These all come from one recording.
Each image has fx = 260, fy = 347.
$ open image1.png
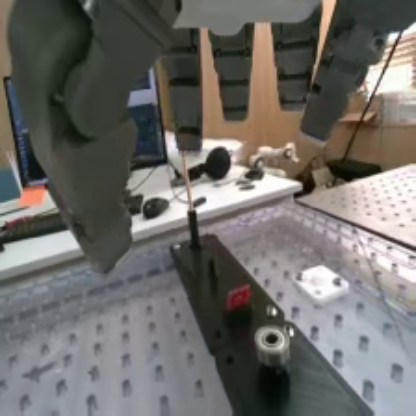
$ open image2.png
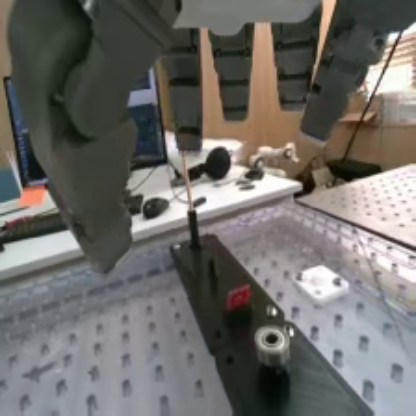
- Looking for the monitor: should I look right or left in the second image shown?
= left
